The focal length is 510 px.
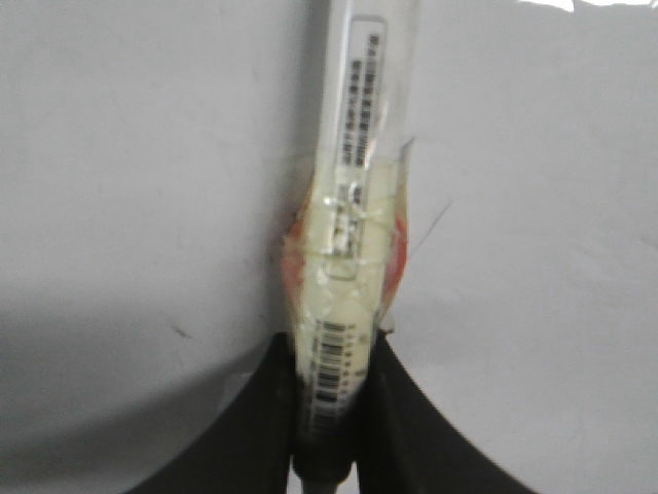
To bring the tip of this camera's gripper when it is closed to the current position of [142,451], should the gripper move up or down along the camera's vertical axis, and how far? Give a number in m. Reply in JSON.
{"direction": "down", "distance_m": 0.023}

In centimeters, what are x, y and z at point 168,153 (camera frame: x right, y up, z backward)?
(-3.2, 1.4, -9.9)

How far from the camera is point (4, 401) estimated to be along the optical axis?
11.3 centimetres

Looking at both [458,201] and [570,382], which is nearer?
[458,201]

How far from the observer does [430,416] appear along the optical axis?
81 millimetres

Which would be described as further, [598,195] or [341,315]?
[598,195]

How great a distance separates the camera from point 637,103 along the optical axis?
0.402ft

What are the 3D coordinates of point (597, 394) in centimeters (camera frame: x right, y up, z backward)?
(8.7, -5.4, -16.6)

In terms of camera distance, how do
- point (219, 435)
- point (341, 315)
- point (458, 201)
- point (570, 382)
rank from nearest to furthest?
point (219, 435) → point (341, 315) → point (458, 201) → point (570, 382)

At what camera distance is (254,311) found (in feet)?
0.390

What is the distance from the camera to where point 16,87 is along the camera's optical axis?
0.089 metres

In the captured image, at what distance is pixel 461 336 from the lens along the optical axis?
0.140 metres

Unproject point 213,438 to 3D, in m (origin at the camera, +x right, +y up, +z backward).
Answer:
(-0.017, -0.030, -0.073)

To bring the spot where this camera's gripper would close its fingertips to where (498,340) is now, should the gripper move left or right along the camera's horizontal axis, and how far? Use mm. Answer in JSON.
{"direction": "right", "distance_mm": 48}

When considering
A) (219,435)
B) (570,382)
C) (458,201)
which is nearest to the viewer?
(219,435)

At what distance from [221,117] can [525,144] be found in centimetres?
7.0

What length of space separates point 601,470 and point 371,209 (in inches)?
6.35

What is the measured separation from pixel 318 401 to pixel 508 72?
79mm

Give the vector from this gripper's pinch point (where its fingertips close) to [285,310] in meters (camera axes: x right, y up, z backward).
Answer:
(-0.010, 0.013, -0.004)

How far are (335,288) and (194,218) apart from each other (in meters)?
0.035

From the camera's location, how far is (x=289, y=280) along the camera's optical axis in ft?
0.331

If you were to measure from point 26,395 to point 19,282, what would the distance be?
0.094ft

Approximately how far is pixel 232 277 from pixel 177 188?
24mm

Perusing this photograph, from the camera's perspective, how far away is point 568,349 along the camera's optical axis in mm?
153

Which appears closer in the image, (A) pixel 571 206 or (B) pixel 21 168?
(B) pixel 21 168

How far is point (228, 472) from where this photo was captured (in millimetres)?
65

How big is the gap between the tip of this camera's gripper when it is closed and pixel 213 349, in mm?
28
